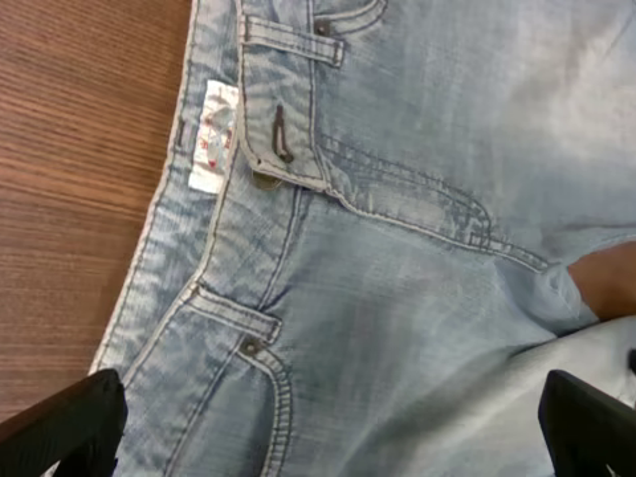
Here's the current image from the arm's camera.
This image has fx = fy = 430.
Input: If I want to set a napkin beside the denim seen at 351,316 on the side facing the metal rivet seen at 251,346, which side of the denim seen at 351,316 is that in the image, left or right?
Output: left
Input: Would pushing the denim seen at 351,316 away from the metal rivet seen at 251,346 send it rightward in this image?
Output: yes
